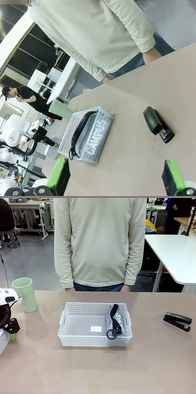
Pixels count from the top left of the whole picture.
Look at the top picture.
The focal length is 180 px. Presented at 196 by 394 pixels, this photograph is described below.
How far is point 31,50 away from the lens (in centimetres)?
614.1

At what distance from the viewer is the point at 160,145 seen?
16.72 inches

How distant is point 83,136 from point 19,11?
5.821 meters

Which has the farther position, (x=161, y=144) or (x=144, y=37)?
(x=144, y=37)

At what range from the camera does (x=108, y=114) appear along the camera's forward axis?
26.85 inches

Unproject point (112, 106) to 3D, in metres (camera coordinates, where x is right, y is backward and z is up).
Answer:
(0.062, -0.753, -0.035)

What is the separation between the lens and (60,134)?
1200 millimetres

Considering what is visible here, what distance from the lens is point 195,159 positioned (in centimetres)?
31.7

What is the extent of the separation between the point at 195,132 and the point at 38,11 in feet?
2.444

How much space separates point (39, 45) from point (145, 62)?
6146 millimetres

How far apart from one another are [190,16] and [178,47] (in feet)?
1.733

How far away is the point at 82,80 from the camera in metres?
4.329

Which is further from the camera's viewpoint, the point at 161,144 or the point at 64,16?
the point at 64,16

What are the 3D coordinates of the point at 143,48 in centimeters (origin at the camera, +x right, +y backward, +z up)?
(16.4, -61.4, 17.9)

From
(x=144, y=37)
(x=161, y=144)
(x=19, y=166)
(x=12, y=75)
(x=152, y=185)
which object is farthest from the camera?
(x=12, y=75)

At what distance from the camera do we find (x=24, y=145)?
988mm

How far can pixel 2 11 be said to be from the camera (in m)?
4.711

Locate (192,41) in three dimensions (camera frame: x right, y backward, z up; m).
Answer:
(1.007, -1.691, 0.624)

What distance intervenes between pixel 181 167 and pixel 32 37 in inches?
257.43

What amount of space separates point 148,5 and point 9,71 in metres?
5.446

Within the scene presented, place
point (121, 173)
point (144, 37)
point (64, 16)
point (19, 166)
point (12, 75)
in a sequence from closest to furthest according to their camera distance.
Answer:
1. point (121, 173)
2. point (144, 37)
3. point (64, 16)
4. point (19, 166)
5. point (12, 75)

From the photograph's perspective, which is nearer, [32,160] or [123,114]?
[123,114]

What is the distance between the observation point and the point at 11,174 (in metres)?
2.619
